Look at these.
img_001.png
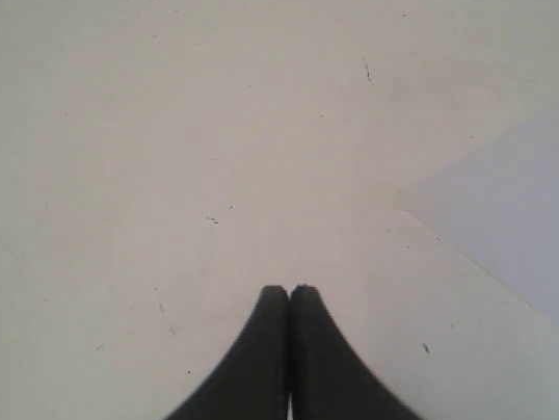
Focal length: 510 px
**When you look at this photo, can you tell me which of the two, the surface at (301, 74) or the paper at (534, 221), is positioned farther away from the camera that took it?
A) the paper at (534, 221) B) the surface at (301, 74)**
B

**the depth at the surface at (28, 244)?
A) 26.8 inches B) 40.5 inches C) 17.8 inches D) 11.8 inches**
D

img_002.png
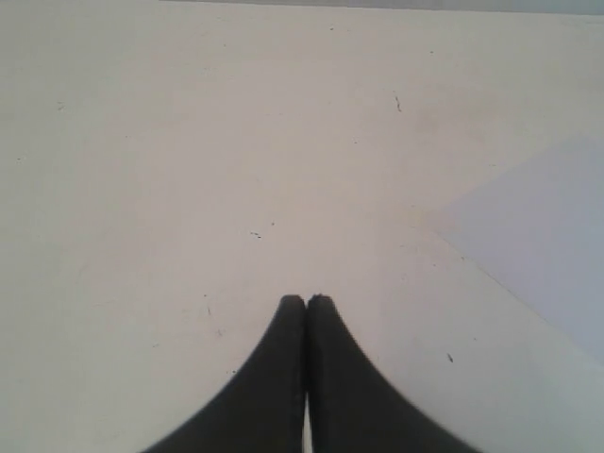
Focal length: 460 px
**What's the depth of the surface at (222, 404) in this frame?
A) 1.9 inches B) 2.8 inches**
B

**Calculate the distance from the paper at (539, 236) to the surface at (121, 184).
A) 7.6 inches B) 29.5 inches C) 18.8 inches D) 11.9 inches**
D

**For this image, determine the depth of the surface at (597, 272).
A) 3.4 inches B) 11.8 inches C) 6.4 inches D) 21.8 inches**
B

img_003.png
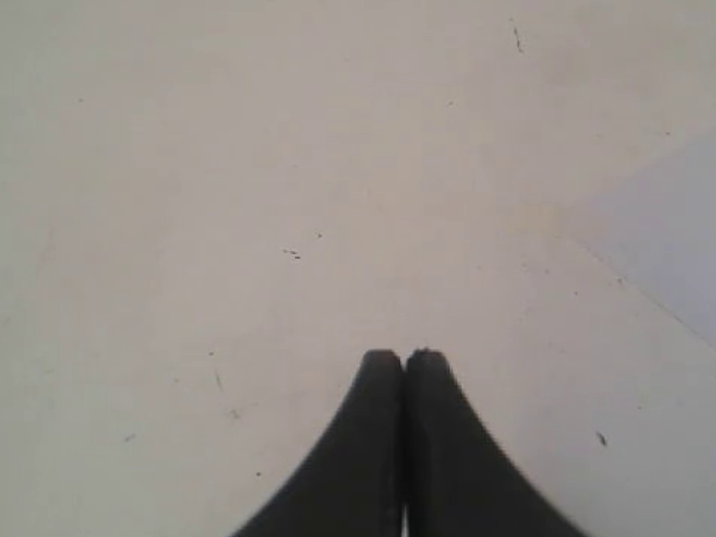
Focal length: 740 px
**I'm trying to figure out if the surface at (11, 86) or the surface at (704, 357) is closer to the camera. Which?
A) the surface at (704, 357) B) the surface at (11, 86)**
A

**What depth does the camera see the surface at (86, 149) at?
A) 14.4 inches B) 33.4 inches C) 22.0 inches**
A

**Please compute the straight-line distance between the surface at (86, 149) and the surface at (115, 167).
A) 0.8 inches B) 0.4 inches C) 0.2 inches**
A

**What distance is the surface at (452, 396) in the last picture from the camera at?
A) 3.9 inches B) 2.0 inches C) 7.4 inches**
A

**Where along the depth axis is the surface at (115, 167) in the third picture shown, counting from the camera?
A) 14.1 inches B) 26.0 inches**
A

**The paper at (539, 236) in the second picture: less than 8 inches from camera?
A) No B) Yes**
A

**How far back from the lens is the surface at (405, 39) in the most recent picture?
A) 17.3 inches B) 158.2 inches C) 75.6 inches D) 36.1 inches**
A

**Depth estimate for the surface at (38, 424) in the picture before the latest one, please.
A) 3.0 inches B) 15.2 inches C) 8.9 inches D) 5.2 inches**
C

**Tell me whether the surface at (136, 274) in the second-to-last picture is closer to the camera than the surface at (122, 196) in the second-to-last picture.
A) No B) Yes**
B

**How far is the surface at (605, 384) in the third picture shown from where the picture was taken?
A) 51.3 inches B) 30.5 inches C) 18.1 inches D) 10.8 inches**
D

